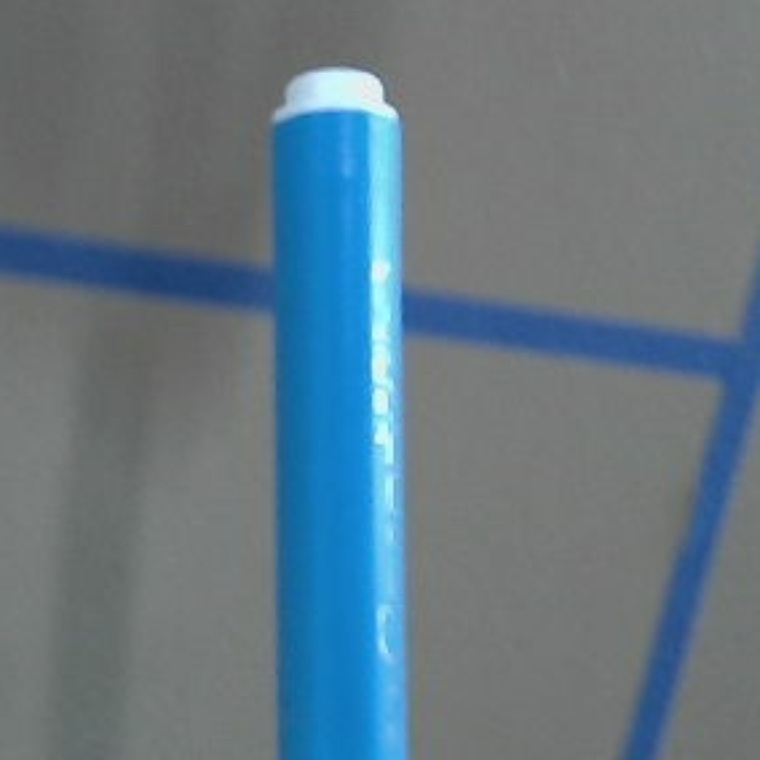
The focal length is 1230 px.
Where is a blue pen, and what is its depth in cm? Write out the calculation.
Location: (335, 124)
Edges: (279, 522), (402, 521)
Apparent size = √((402 − 279)² + (522 − 521)²) = 123 px
True size ≈ 1.5 cm
Depth = focal length × true size ÷ apparent size = 1230 × 1.5 ÷ 123 = 15.0 cm
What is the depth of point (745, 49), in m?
0.287
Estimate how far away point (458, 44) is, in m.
0.270
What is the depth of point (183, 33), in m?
0.255
